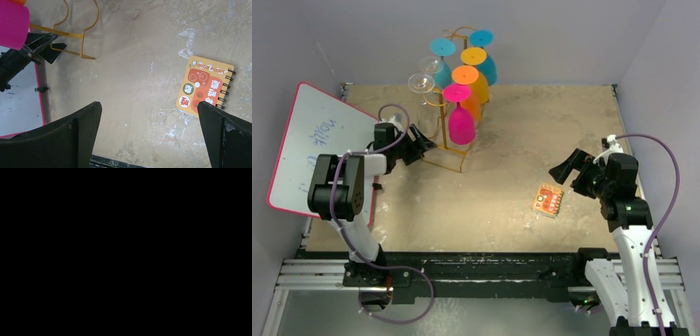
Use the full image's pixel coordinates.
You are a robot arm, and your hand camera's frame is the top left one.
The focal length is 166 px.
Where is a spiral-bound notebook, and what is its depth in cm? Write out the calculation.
Pixel: (204, 86)
Edges: (182, 81), (227, 94)
Span in pixels = √((227 - 182)² + (94 - 81)²) = 47 px
Physical span ≈ 8.1 cm
Depth = focal length · physical span / span in pixels = 166 · 8.1 / 47 = 28.6 cm
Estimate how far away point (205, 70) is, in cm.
28.9
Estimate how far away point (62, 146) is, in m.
0.08
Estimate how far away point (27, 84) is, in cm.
58.9
